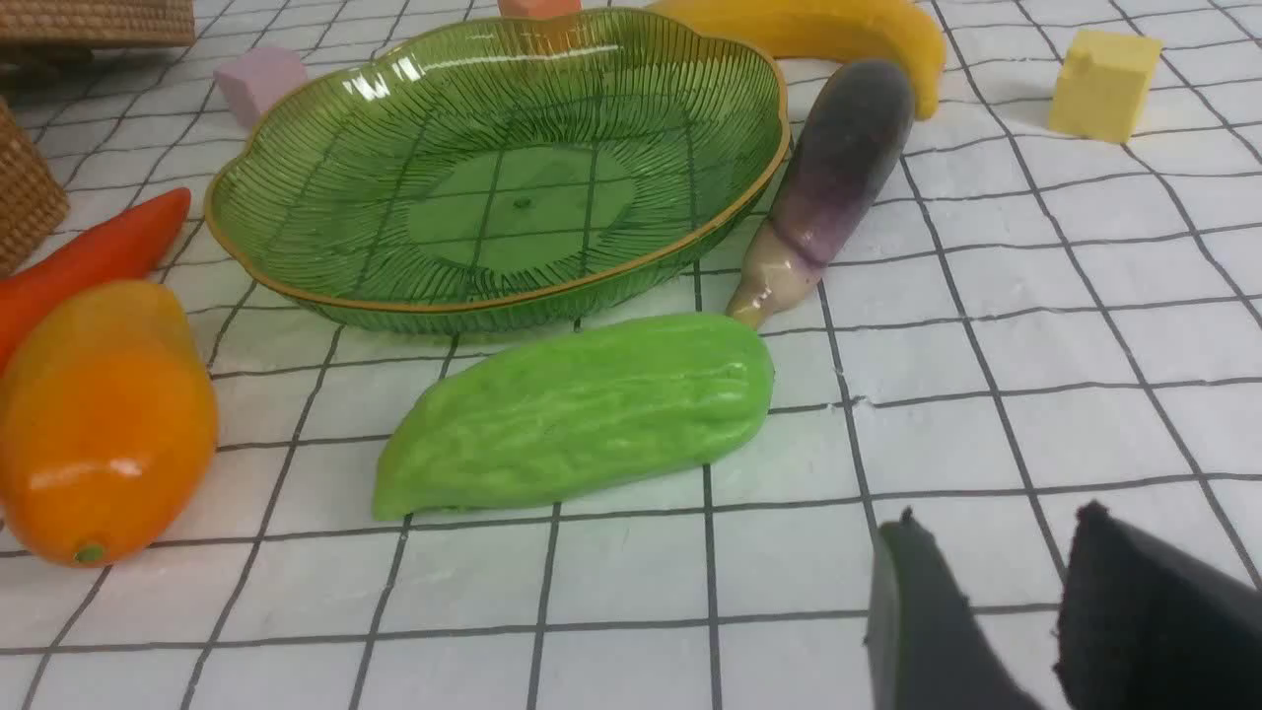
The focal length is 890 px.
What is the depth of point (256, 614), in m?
0.264
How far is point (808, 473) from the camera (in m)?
0.279
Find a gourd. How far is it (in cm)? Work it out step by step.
Pixel: (576, 415)
Opposite edges: (378, 465), (772, 364)
Size in pixels = sqrt((772 - 378)^2 + (465 - 364)^2) = 407 px
True size ≈ 12.3 cm
Depth = focal length * true size / size in pixels = 890 * 12.3 / 407 = 26.9 cm
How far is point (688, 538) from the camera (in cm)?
26.6
